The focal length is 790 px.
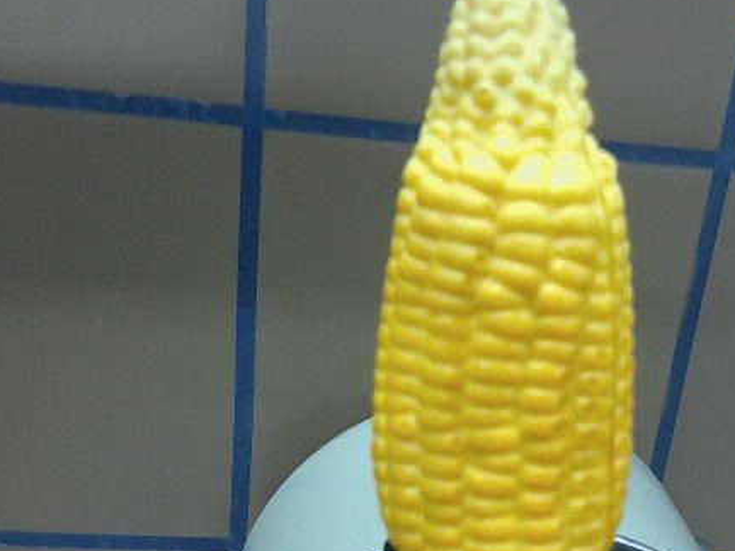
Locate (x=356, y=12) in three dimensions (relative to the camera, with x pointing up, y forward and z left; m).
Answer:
(0.122, 0.371, 0.005)

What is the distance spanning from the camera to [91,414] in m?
0.424

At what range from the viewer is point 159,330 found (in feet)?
1.353

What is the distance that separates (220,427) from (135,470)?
52 millimetres

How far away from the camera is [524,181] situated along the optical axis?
0.386ft

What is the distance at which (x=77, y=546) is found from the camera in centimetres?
44.7

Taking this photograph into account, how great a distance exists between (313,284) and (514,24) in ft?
0.958

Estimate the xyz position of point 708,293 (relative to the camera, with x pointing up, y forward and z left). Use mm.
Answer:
(-9, 413, -185)

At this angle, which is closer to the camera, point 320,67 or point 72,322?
point 320,67

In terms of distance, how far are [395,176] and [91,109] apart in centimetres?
14.5

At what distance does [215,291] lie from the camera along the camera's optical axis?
40.7cm

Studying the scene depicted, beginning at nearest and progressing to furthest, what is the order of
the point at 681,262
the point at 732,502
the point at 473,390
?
the point at 473,390 → the point at 681,262 → the point at 732,502

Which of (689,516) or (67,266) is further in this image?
(689,516)

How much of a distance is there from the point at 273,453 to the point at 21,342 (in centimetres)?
13.9

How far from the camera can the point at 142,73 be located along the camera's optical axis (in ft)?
1.238

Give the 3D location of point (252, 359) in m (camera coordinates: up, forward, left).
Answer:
(-0.044, 0.418, 0.060)

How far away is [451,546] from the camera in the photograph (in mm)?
126

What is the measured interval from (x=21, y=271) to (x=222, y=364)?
0.350 ft

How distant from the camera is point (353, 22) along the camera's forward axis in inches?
14.66

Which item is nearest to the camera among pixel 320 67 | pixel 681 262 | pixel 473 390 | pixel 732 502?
pixel 473 390

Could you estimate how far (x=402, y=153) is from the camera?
1.278 ft

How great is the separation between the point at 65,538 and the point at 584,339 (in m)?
0.404
